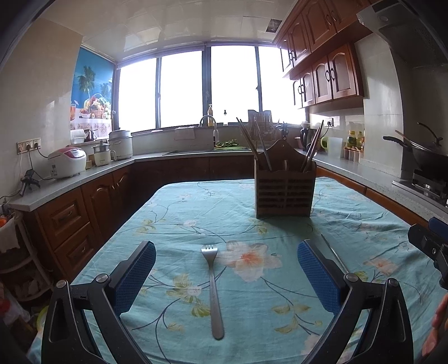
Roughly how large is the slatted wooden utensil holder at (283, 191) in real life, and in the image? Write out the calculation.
Physical span ≈ 20.3 cm
Edges: (284, 140), (286, 215)
Span in pixels = √((286 − 284)² + (215 − 140)²) = 75 px
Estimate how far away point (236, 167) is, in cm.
155.1
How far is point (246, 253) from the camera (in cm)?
31.8
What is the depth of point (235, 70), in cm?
185.3
